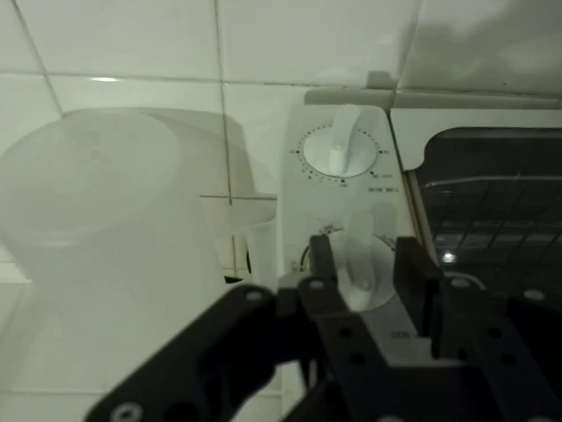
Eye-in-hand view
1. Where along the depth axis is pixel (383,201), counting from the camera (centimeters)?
roughly 21.0 cm
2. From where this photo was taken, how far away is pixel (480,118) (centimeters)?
roughly 25.5 cm
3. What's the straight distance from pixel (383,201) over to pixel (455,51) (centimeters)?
roughly 12.0 cm
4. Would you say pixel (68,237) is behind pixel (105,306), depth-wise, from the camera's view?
nope
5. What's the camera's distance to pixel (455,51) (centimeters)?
roughly 26.1 cm
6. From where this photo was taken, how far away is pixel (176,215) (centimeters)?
roughly 26.9 cm
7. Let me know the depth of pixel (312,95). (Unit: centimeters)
roughly 28.6 cm
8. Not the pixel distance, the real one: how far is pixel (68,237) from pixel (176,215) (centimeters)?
roughly 6.2 cm
